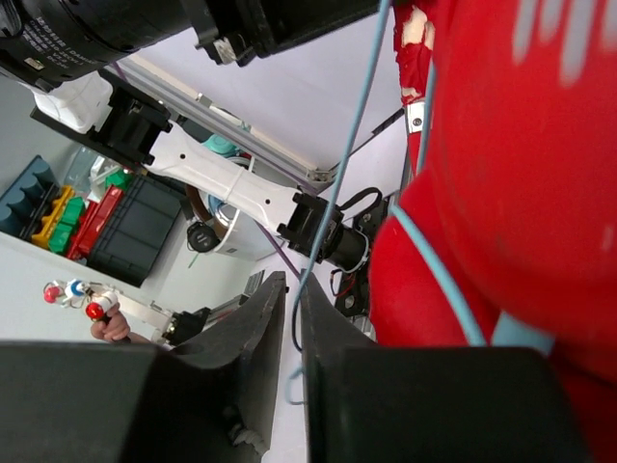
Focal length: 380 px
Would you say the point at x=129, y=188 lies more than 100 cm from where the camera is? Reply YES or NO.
YES
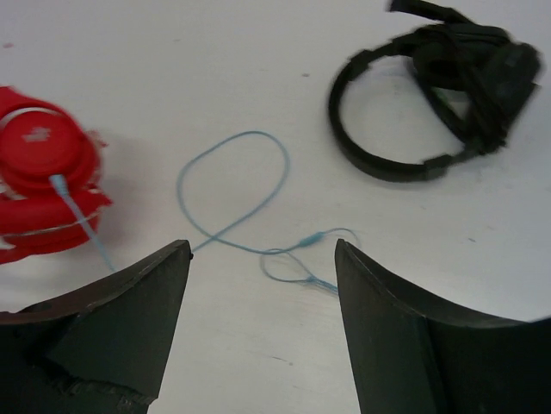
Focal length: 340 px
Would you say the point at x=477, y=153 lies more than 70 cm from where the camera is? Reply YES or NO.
NO
